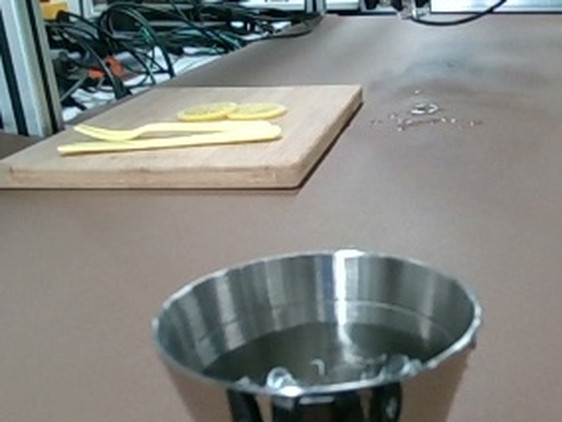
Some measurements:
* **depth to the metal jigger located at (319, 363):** 13.2 cm
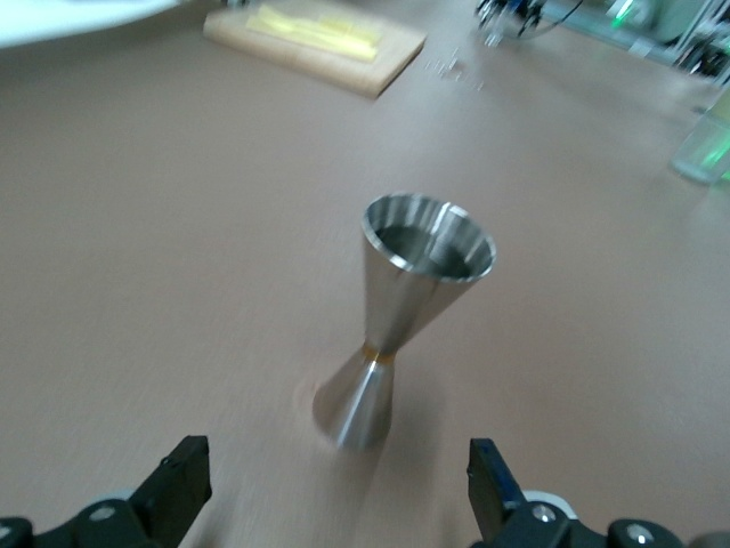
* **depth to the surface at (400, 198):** 15.9 cm
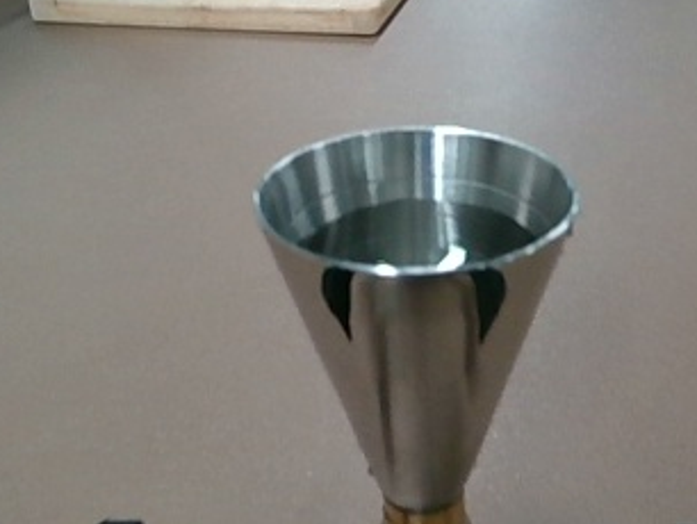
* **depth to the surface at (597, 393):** 25.7 cm
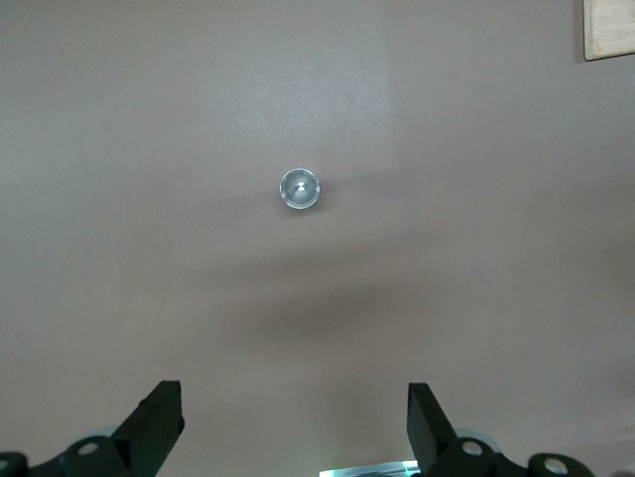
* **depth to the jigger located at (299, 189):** 55.9 cm
